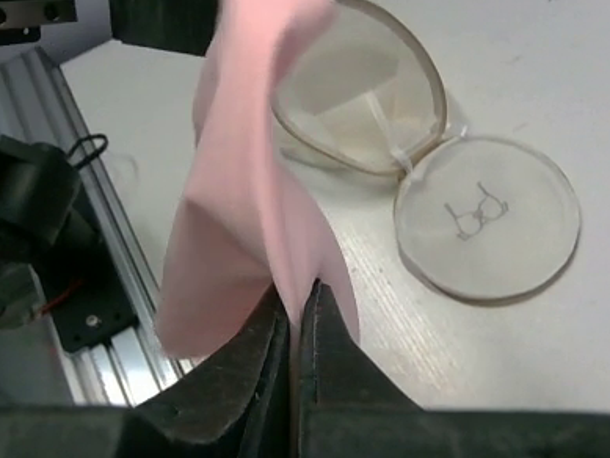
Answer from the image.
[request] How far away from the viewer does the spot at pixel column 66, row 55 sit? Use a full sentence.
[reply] Relative to the camera, the spot at pixel column 66, row 55 sits at a depth of 772 millimetres.
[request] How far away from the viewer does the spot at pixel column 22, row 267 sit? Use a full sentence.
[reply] Relative to the camera, the spot at pixel column 22, row 267 sits at a depth of 602 millimetres.
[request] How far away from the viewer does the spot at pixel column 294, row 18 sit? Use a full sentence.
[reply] Relative to the camera, the spot at pixel column 294, row 18 sits at a depth of 147 millimetres.
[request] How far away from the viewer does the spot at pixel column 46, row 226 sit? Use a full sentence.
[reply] Relative to the camera, the spot at pixel column 46, row 226 sits at a depth of 484 millimetres.
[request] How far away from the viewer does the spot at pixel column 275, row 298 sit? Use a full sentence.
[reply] Relative to the camera, the spot at pixel column 275, row 298 sits at a depth of 129 millimetres.
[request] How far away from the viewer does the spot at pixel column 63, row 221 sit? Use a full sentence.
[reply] Relative to the camera, the spot at pixel column 63, row 221 sits at a depth of 505 millimetres.
